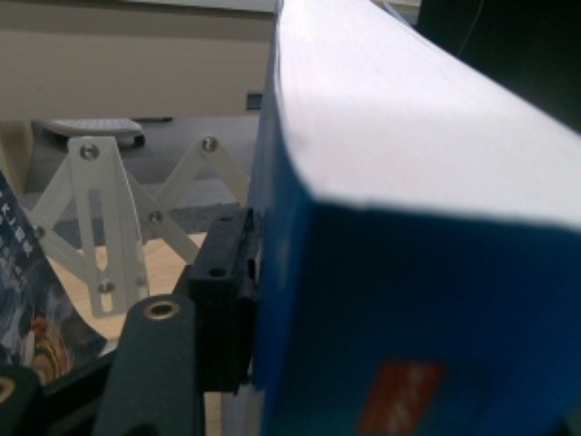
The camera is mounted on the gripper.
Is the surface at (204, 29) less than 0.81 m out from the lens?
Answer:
no
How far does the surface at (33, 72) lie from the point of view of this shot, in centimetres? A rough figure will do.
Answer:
It's about 119 cm away.
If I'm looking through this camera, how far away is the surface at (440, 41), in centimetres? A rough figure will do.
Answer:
132 cm, roughly.
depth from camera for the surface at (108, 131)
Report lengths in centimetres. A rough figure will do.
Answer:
180 cm from the camera.
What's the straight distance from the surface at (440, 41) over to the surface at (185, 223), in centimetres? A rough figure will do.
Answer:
104 cm
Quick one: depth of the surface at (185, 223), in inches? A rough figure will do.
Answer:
58 in from the camera.
